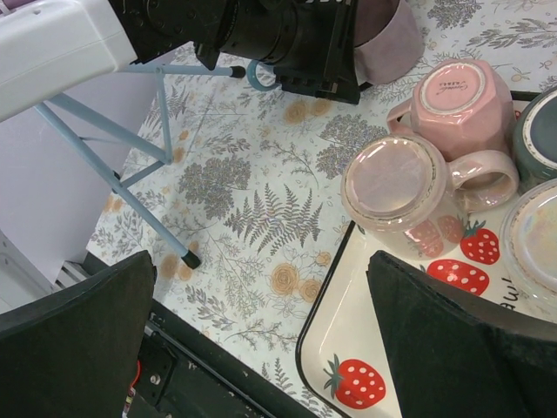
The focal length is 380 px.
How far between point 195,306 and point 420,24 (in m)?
0.474

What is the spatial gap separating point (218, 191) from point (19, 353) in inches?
20.38

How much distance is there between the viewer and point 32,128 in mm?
653

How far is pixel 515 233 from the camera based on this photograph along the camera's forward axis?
9.53 inches

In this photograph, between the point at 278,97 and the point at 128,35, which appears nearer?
the point at 128,35

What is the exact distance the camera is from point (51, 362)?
7.6 cm

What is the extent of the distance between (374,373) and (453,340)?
0.319 m

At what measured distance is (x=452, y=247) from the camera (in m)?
0.365

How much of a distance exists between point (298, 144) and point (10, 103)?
0.346 meters

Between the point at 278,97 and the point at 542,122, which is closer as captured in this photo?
the point at 542,122

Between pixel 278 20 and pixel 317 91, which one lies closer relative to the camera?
pixel 278 20

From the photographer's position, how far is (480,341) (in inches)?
2.92

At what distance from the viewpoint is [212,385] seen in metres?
0.468

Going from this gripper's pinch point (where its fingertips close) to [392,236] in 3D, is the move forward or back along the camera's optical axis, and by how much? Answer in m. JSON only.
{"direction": "forward", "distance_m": 0.159}

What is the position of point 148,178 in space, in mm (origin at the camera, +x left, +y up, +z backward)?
(243, 56, -691)

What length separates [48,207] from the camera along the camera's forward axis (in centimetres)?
70.9

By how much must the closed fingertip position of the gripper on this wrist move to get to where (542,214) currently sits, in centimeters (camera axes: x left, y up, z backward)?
(-17.1, 1.6, -9.0)

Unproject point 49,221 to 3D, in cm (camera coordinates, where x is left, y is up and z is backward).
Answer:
(45.2, -2.5, -71.8)

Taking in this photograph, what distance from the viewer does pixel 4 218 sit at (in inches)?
25.88

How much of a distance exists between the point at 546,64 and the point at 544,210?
0.742 feet

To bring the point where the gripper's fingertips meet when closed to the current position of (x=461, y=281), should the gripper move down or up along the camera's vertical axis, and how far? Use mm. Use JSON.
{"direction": "down", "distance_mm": 48}

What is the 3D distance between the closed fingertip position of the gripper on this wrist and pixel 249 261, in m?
0.358

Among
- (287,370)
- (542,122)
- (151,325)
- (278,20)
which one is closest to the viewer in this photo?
(542,122)

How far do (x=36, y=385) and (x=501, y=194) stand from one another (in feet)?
1.172

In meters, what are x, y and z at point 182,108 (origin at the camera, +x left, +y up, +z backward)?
(0.182, 0.190, -0.705)

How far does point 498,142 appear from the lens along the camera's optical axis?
0.309 metres

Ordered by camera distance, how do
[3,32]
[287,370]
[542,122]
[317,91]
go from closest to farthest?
1. [3,32]
2. [542,122]
3. [317,91]
4. [287,370]
